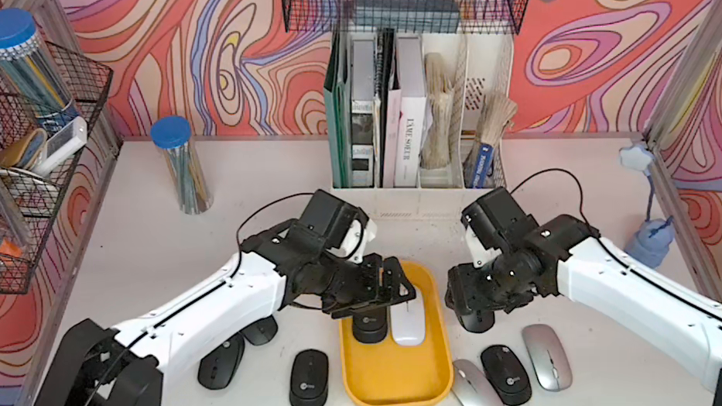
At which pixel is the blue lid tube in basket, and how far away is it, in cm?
(11, 38), 70.6 cm
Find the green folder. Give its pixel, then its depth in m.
(338, 93), 0.883 m
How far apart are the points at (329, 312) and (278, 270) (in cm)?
20.2
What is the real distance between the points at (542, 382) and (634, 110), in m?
0.657
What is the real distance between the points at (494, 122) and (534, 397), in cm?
45.0
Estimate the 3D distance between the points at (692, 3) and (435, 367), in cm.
79.3
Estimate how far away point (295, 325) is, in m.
0.947
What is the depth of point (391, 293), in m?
0.741
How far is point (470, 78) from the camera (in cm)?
114.5
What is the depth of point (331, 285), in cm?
71.7
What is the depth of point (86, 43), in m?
1.069
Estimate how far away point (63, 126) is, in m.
0.791
